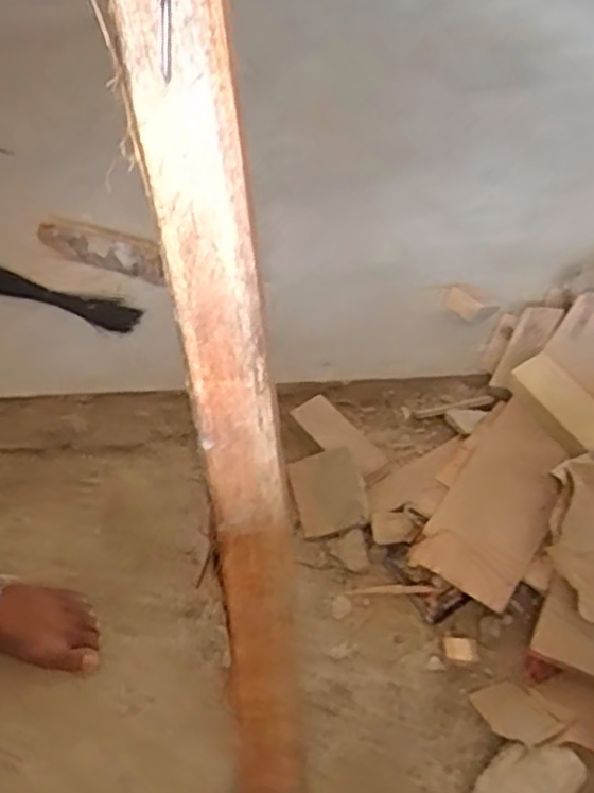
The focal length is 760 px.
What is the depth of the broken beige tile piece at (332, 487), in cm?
97.3
